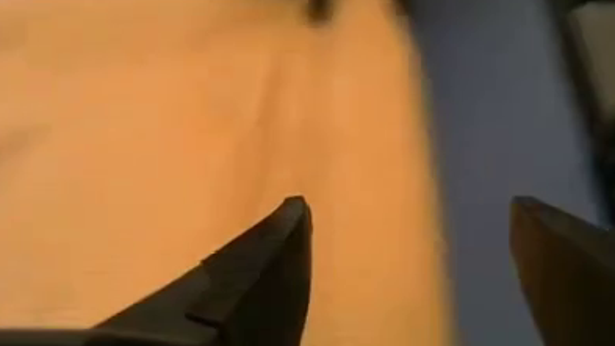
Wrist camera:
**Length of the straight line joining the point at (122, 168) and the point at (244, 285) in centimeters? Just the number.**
19.6

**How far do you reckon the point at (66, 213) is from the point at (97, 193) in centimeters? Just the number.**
1.5

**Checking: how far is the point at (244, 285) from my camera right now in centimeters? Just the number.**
6.9

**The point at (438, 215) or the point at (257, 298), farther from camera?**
point at (438, 215)

